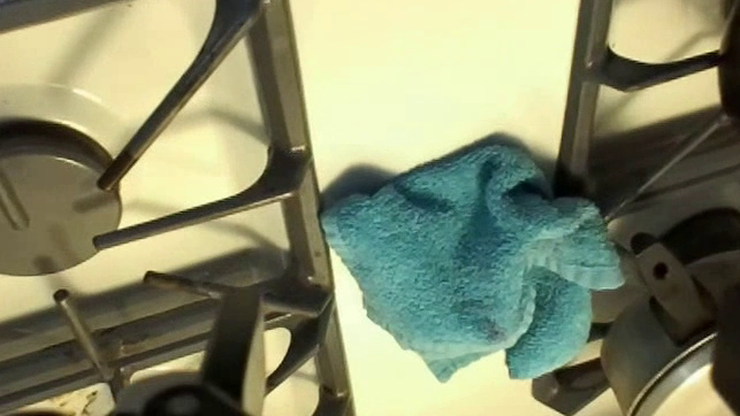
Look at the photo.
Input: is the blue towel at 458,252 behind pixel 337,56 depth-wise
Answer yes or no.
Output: Yes.
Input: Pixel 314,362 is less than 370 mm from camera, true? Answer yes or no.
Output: No.
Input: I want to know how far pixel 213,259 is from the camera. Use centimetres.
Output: 46.6 cm.
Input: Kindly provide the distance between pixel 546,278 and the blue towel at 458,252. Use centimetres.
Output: 7.2 cm.
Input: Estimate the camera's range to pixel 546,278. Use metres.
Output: 0.509 m.
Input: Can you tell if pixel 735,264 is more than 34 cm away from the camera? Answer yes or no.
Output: Yes.
